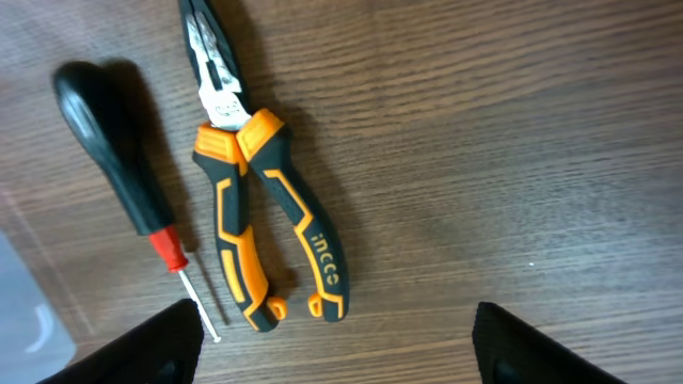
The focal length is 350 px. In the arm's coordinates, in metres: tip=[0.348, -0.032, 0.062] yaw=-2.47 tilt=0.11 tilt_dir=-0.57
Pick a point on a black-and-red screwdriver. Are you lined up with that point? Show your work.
Black-and-red screwdriver: at (98, 118)
Going straight down, the gripper lands at: (344, 214)
Gap right in the image ≈ -0.097 m
Gap up in the image ≈ 0.047 m
Image right, in the arm's axes = (cos(yaw), sin(yaw)) = (cos(-2.47), sin(-2.47)) = (-0.783, -0.622)
Image up, in the arm's axes = (-sin(yaw), cos(yaw)) = (0.622, -0.783)
Move = gap right × image right + gap up × image up = -0.097 × (-0.783, -0.622) + 0.047 × (0.622, -0.783) = (0.105, 0.024) m
Goal = tip + move = (0.348, -0.032) + (0.105, 0.024) = (0.453, -0.008) m
Length of the move = √(0.105² + 0.024²) = 0.108 m
Lined up (within 0.02 m)? 0.108 ≥ 0.02, so no
